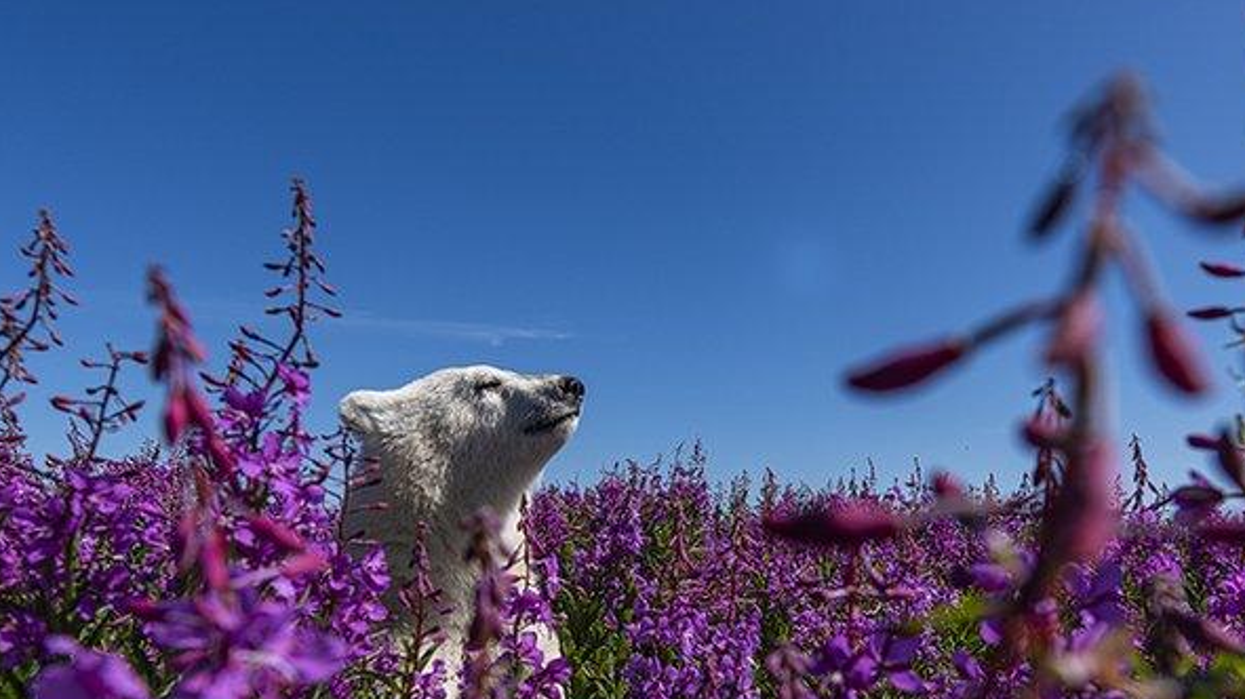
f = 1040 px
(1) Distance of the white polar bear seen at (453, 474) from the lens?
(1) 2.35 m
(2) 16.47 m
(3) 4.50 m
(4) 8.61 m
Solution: (1)
